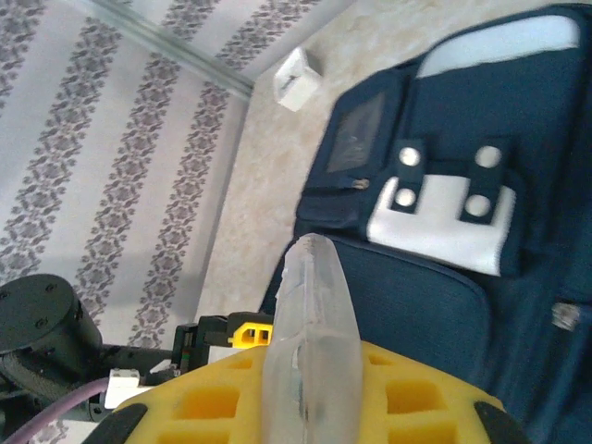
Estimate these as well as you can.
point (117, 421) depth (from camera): 6 cm
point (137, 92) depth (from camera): 80 cm
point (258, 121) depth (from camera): 81 cm
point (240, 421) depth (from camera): 7 cm
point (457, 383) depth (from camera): 7 cm
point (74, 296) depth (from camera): 24 cm
